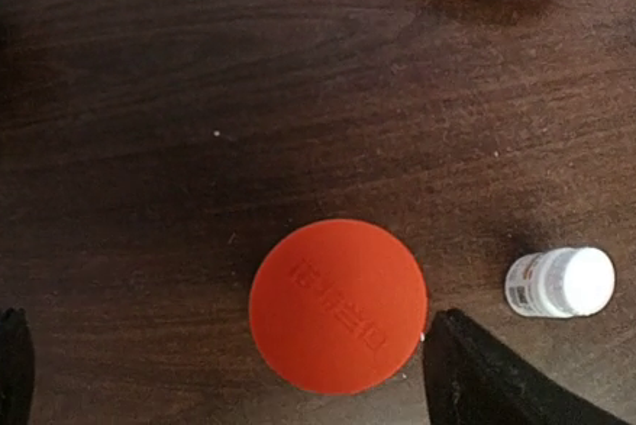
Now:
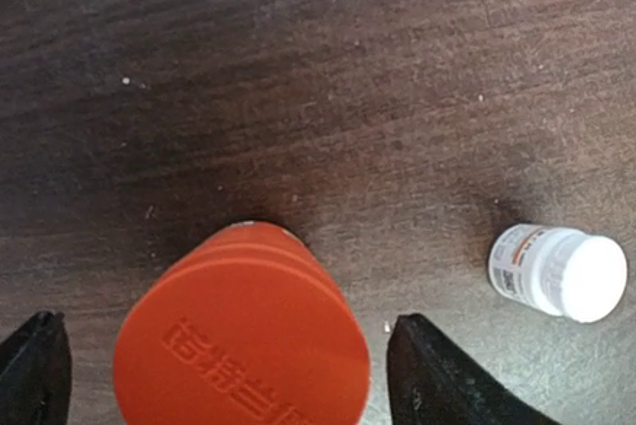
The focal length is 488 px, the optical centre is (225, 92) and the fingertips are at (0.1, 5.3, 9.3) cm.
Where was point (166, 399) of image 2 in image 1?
[288, 320]
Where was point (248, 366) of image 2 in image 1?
[346, 295]
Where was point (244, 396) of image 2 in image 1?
[342, 317]
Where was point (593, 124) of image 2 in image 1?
[589, 174]
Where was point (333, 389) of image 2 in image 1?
[403, 316]
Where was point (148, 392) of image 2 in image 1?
[275, 316]
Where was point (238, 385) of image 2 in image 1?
[339, 308]
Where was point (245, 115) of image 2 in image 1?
[312, 163]
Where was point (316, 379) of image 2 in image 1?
[391, 306]
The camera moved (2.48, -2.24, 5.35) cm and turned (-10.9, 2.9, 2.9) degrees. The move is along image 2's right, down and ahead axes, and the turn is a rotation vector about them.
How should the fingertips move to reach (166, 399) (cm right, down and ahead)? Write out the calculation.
In image 1: (288, 320)
Lens distortion: too large to triangulate
Depth by eye ≈ 8.2 cm
Right of the camera ≈ -1.1 cm
Down from the camera ≈ 6.0 cm
From the fingertips = (right, down, depth) − fingertips = (-1.1, 6.0, 8.2) − (0.1, 5.3, 9.3) = (-1.2, 0.7, -1.1) cm
Between the fingers? yes
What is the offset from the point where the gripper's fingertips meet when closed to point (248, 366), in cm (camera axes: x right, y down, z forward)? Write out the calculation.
In image 1: (346, 295)
Lens distortion: large, but it mostly cancels out here
With the camera's turn undone = (346, 295) rotated by (10.9, -2.9, -2.9) degrees = (321, 186)
Shift in y = 186 − 366 = -180 px
Pixels from centre = 186 − 92 = 94 px
Depth = (focal length × move down − pixels from centre × move ahead) / shift = (488 × (-2.24) − 94 × 5.35) / (-180) = (-1093.12 − 502.9) / (-180) = -1596.02 / (-180) = 8.9 cm
Right of the camera ≈ 0.5 cm
Down from the camera ≈ 5.5 cm
From the fingertips = (right, down, depth) − fingertips = (0.5, 5.5, 8.9) − (0.1, 5.3, 9.3) = (0.4, 0.2, -0.4) cm
Between the fingers? yes
